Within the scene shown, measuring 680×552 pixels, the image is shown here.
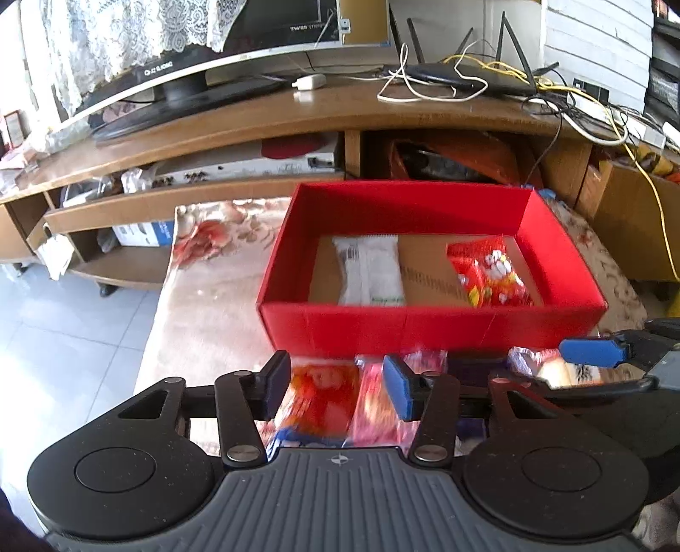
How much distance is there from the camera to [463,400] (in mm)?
90

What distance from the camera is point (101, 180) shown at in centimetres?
48.0

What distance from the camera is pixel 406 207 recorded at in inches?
13.82

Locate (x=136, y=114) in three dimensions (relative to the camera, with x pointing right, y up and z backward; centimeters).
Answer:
(-50.0, 42.4, -58.0)

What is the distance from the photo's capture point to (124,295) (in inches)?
28.46

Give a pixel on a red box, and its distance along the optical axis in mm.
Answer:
[429,327], 218 mm

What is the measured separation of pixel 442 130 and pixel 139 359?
74.6cm

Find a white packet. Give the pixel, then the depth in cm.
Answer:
[370,272], 29.6 cm

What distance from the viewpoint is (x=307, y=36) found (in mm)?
433

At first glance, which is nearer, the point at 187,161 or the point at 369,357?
the point at 369,357

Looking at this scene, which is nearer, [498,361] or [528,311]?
[528,311]

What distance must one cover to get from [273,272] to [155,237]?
51.9 cm

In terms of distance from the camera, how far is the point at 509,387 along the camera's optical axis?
86 millimetres

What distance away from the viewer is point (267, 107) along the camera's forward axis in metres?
0.411

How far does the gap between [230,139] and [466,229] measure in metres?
0.312

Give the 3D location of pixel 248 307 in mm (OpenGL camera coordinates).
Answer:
(-90, -21, -309)

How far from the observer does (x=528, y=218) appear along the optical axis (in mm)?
332

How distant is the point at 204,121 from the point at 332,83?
258mm

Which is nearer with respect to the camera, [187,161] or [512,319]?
[512,319]
